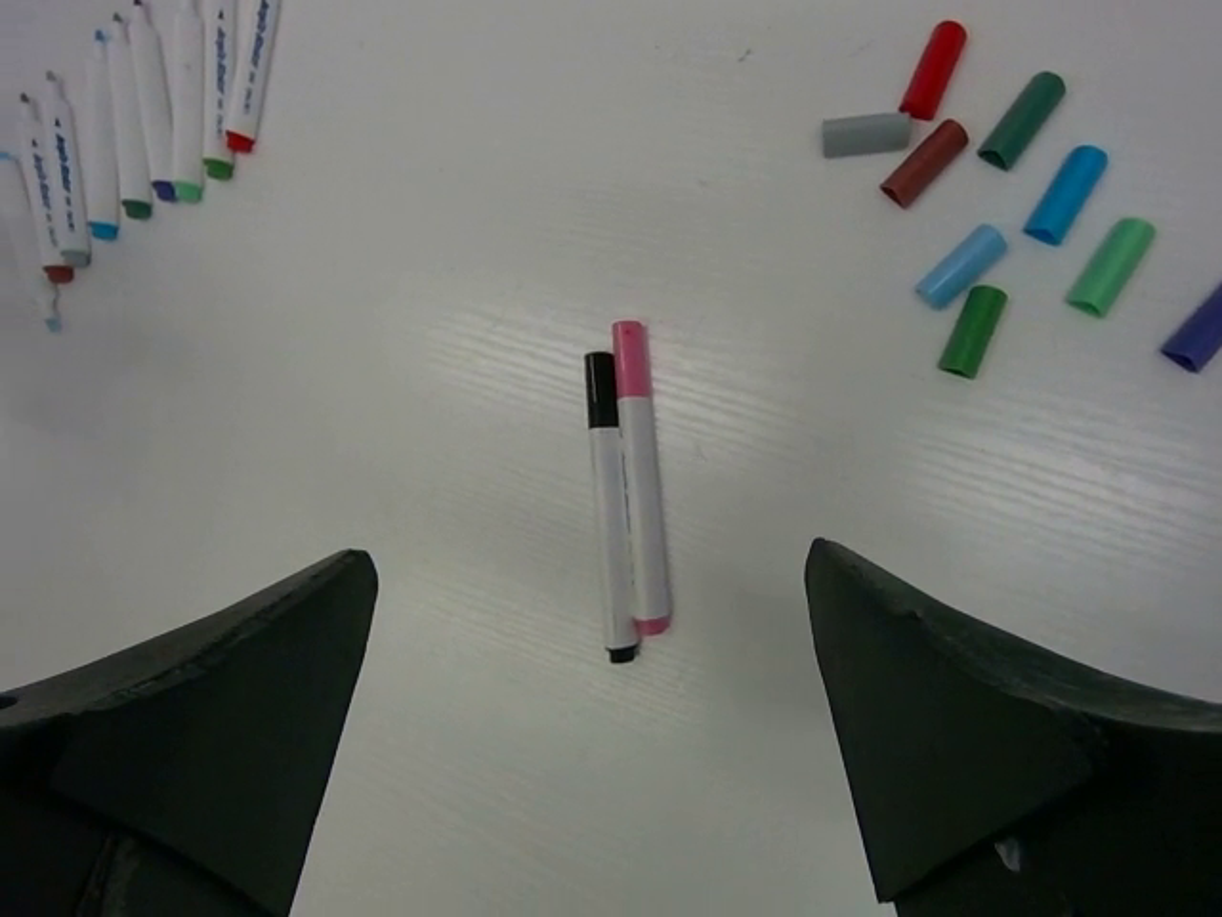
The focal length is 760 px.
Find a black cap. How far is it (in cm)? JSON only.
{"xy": [600, 363], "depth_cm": 29.8}
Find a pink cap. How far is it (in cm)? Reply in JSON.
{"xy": [634, 383], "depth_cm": 29.4}
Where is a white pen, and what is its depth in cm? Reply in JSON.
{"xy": [621, 640], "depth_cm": 29.5}
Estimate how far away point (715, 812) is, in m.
0.28
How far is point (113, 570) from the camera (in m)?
0.39
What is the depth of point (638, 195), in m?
0.30
